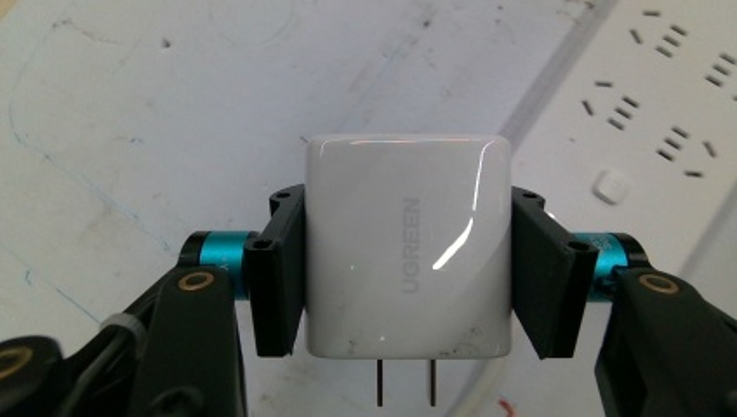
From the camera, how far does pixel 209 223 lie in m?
0.201

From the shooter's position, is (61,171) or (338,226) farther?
(61,171)

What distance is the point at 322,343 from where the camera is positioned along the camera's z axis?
9.1 centimetres

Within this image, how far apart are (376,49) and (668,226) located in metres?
0.166

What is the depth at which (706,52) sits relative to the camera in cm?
17.2

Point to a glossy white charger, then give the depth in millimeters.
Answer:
[407,247], 91 millimeters

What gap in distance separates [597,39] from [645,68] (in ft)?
0.084

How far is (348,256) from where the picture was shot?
0.301 feet

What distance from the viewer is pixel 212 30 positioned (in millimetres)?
215

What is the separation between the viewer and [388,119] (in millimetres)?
204

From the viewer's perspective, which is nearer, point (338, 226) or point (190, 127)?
point (338, 226)

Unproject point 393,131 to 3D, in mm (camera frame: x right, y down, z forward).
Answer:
(13, -42, 203)

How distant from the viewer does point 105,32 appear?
0.218m

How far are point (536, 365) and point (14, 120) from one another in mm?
313

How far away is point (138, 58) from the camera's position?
0.704 ft

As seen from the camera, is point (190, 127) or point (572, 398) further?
point (190, 127)

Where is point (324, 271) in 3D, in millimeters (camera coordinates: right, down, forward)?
(-11, 15, 92)

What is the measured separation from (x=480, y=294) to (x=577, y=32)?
186 millimetres
